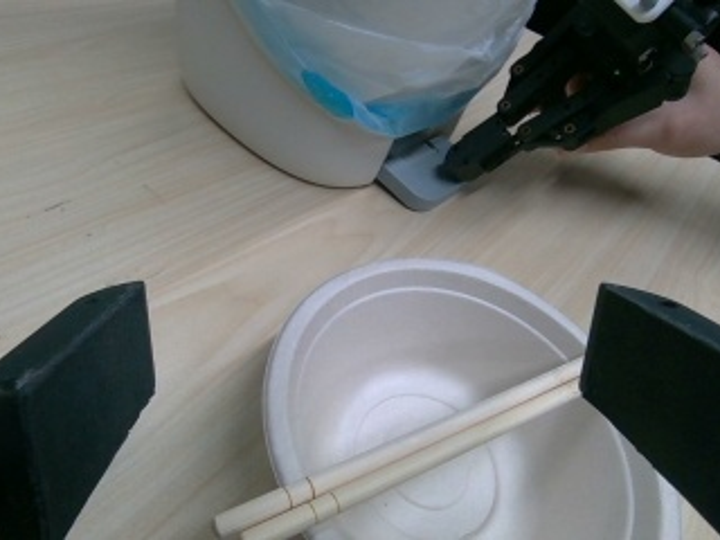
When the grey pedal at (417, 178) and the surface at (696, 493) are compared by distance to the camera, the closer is the surface at (696, 493).
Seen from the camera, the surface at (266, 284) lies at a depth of 9.1 inches.
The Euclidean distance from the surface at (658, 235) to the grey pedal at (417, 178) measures 7.1 inches.
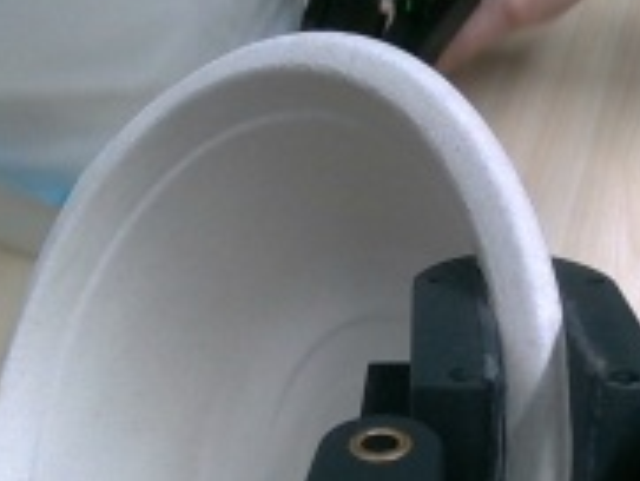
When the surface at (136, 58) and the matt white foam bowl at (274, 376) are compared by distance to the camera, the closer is the matt white foam bowl at (274, 376).
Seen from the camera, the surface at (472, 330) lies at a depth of 3.4 inches.
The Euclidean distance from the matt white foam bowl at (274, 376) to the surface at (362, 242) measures 1.6 inches.
